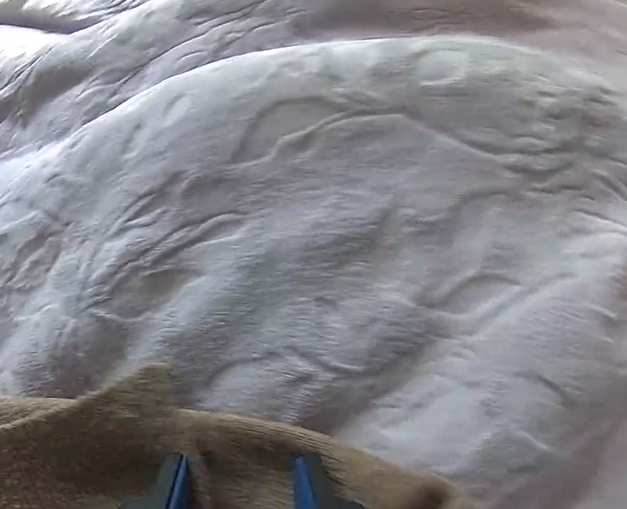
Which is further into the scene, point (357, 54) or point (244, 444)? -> Point (357, 54) is the farther one.
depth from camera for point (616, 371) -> About 109 millimetres from the camera.
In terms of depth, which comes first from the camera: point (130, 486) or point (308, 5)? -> Point (130, 486) is the nearer one.
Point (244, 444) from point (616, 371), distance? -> 118 millimetres or so.
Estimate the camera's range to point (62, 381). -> About 128 millimetres.
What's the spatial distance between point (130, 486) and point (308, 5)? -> roughly 224 millimetres
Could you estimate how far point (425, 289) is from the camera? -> Depth: 128 millimetres.
